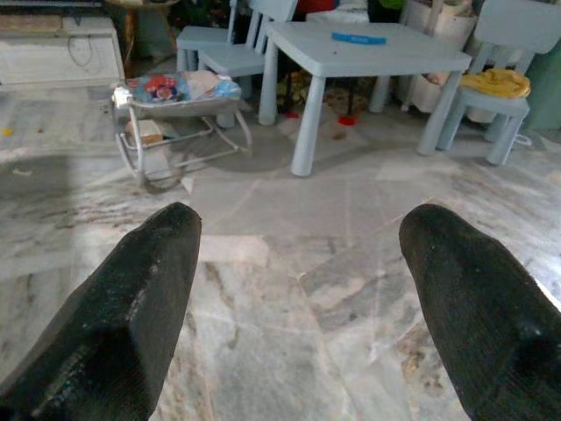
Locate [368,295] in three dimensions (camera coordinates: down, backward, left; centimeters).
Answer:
(26.5, -105.4, -26.4)

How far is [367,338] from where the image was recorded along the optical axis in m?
0.955

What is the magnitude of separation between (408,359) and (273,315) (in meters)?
0.373

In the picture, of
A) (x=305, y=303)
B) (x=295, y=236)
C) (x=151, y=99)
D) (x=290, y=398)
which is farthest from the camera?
(x=151, y=99)

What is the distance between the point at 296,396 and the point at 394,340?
30.9 cm

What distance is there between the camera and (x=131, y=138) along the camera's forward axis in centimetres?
152.7

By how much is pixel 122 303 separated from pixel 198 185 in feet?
4.322

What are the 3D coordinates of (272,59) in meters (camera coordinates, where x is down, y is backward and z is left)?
(-0.631, -1.536, 0.032)

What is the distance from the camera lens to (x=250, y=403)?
2.666 feet

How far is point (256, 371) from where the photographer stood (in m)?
0.866

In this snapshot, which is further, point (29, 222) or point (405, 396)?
point (29, 222)

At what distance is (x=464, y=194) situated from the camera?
1480 millimetres

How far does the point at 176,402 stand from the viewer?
0.799 meters

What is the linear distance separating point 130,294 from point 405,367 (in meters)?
1.006

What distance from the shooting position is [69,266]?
103.0cm

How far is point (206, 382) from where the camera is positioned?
2.739 feet

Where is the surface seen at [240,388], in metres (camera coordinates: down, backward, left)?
(0.430, -0.833, 0.091)

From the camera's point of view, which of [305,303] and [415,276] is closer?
[415,276]

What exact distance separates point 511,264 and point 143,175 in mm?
1258

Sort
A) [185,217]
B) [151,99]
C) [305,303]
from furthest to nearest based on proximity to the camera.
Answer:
[151,99] → [305,303] → [185,217]

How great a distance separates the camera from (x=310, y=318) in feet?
3.211

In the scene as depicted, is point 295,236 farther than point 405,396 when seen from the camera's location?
Yes

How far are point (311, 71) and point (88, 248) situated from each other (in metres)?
0.922
